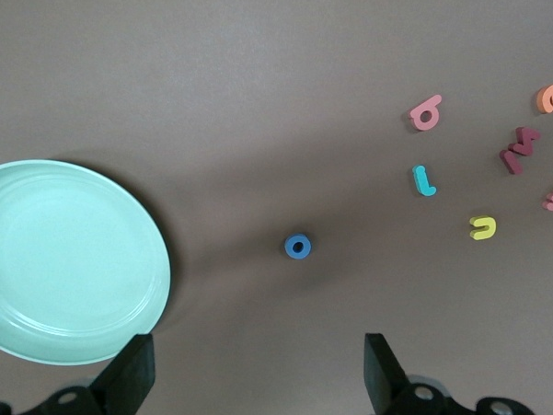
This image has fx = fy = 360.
- Farther one, the surface at [107, 386] or the surface at [31, 75]?
= surface at [31, 75]
- Along the viewing direction, how far away is the surface at [213, 24] (inches)? Just the number.
= 12
- What's the range from the camera to the surface at [232, 112] (inches)? Just the number.
= 13
- What's the distance to the surface at [466, 43] from the camera position (inches)? Just the number.
= 13
